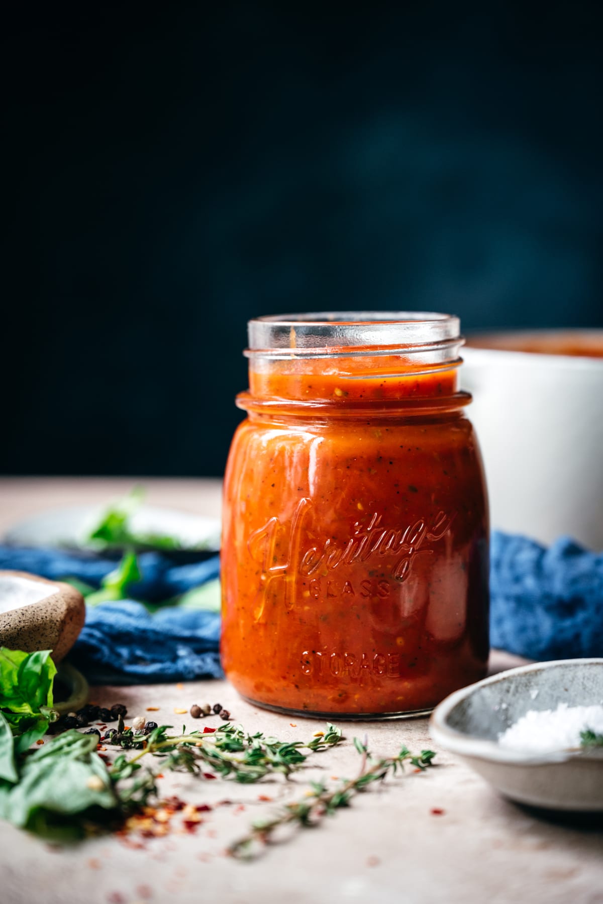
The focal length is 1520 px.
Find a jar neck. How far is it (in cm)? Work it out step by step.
Pixel: (354, 357)
Endpoints: (250, 359), (459, 355)
Size in pixels = √((459 − 250)² + (359 − 355)²) = 209 px
Physical size ≈ 6.8 cm
Depth = focal length × physical size / size in pixels = 1520 × 6.8 / 209 = 49.5 cm
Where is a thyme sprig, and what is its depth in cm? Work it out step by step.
Pixel: (214, 755)
Endpoints: (115, 760), (341, 739)
Size in pixels = √((341 − 115)² + (760 − 739)²) = 227 px
Physical size ≈ 6.8 cm
Depth = focal length × physical size / size in pixels = 1520 × 6.8 / 227 = 45.5 cm
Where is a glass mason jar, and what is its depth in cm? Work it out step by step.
Pixel: (355, 518)
Endpoints: (352, 716), (357, 315)
Size in pixels = √((357 − 352)² + (716 − 315)²) = 401 px
Physical size ≈ 13.0 cm
Depth = focal length × physical size / size in pixels = 1520 × 13.0 / 401 = 49.3 cm
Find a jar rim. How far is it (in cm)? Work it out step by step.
Pixel: (352, 333)
Endpoints: (248, 336), (459, 329)
Size in pixels = √((459 − 248)² + (336 − 329)²) = 211 px
Physical size ≈ 6.9 cm
Depth = focal length × physical size / size in pixels = 1520 × 6.9 / 211 = 49.7 cm
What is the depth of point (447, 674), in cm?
49.8
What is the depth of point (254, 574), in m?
0.500
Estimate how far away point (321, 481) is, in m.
0.485
